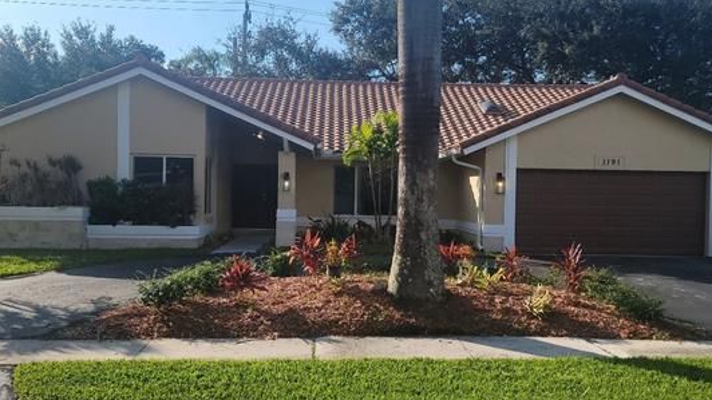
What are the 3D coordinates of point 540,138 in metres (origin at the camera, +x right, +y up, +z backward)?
(4.45, 1.49, -16.61)

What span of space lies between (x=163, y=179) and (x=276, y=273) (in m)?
6.87

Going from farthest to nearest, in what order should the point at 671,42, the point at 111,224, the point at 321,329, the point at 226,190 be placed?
the point at 671,42 → the point at 226,190 → the point at 111,224 → the point at 321,329

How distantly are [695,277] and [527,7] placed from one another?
69.1 feet

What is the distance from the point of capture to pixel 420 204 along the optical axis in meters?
8.49

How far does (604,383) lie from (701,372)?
115 centimetres

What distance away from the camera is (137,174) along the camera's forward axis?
17069 mm

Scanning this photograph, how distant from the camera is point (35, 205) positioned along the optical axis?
16184 mm

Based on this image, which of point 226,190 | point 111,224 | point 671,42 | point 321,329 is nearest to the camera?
point 321,329

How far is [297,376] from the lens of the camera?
621 cm

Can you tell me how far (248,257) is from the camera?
14.7 metres

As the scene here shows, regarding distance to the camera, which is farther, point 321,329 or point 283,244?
point 283,244

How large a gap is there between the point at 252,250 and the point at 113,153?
4.27 m

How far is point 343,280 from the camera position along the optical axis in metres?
9.99

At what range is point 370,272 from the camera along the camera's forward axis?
11649 millimetres

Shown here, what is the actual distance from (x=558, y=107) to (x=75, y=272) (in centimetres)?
1109

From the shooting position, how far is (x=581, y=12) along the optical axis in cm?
3060

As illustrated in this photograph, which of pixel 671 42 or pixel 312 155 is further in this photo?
pixel 671 42

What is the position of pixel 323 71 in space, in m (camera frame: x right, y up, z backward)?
(-1.72, 6.76, -36.37)

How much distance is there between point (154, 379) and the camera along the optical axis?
20.0ft

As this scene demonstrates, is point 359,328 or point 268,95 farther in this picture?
point 268,95

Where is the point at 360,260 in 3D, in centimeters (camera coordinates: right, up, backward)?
(9, -118, -1346)

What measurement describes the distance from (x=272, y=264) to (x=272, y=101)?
1110 centimetres
